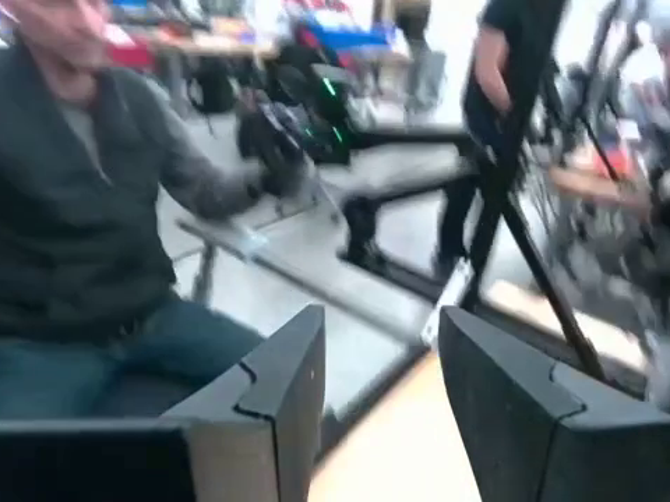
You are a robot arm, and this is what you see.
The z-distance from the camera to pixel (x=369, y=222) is 900 mm.
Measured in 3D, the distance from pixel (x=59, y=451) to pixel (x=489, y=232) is 754 mm.
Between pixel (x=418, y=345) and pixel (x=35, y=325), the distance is 695 mm.
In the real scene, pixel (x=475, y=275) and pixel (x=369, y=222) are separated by 235 mm, point to point.
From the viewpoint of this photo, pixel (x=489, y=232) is 736 mm away.
